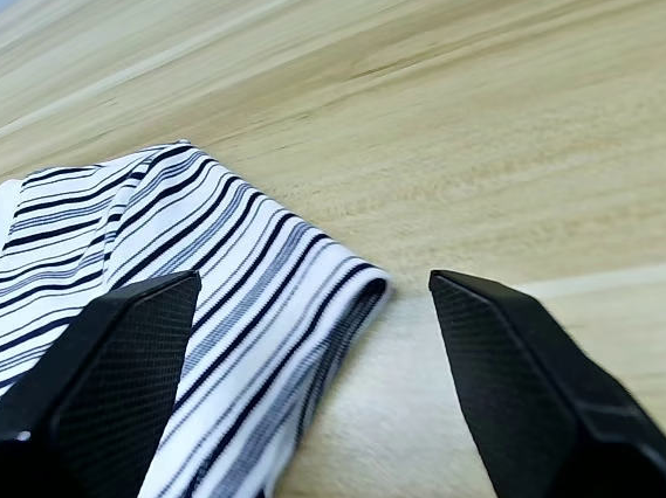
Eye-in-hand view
I'd like the distance from the camera to the spot at 208,45. (in inches) It's 9.0in away.
Which is more close to camera, the spot at 268,391 or the spot at 135,277? The spot at 268,391, I think.
Measure the spot at 479,420 to the spot at 208,45, straight line. (in inches) Around 10.0in, point to point.
